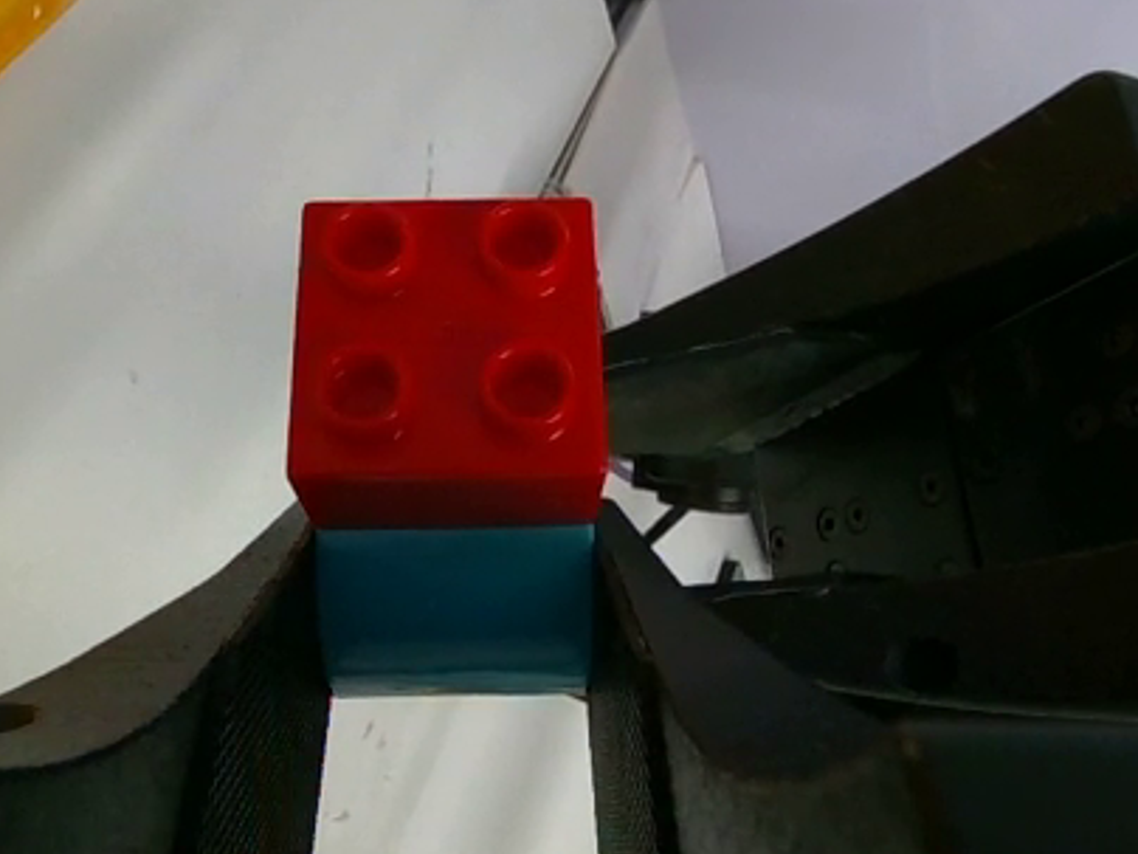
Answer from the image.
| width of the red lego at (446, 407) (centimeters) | 3 |
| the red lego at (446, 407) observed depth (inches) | 4 |
